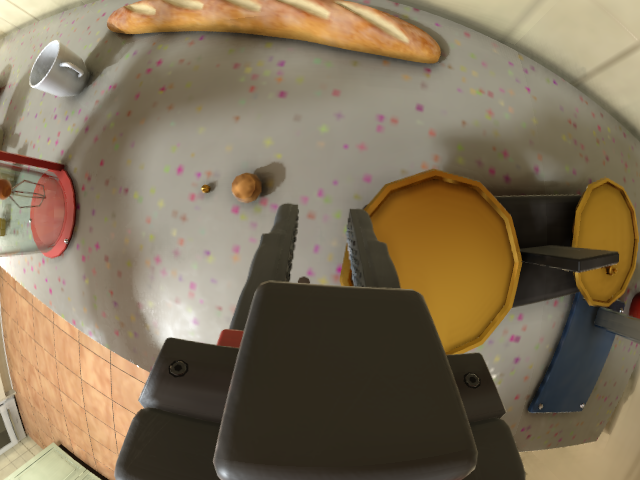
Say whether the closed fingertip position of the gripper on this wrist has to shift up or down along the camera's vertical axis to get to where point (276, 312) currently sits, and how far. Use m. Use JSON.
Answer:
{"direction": "down", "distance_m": 0.023}

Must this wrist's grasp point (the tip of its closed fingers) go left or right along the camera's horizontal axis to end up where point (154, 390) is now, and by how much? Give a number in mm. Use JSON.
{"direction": "left", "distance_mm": 36}

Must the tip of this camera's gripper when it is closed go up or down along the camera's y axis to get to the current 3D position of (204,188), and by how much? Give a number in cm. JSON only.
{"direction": "up", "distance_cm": 4.5}

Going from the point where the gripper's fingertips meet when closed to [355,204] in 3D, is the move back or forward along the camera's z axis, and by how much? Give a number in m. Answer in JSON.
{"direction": "forward", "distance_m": 0.134}

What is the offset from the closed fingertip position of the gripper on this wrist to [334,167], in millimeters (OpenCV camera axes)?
(14, -65, 134)

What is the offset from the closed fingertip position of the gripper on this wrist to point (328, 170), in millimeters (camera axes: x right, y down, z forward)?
(7, -62, 134)

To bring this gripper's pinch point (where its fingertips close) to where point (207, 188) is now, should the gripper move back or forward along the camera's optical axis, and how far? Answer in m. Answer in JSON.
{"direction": "forward", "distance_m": 0.134}

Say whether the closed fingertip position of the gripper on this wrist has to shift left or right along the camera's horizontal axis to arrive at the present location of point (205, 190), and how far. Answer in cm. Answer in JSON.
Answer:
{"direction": "left", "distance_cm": 13.0}

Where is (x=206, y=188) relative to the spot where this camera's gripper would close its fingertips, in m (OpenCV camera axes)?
(-0.128, -0.045, 0.134)

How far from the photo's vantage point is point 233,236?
31.0 cm

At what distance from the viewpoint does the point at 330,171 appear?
302 mm

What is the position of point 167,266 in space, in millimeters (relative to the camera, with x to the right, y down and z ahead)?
(-185, 32, 316)

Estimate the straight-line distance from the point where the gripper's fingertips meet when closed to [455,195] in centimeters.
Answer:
11.4

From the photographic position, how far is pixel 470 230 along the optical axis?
209mm

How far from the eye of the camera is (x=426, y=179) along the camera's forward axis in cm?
20.4

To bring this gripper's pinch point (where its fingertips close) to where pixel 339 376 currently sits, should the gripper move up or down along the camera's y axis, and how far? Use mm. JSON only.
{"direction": "down", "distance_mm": 30}

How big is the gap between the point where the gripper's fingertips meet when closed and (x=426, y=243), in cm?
9.2
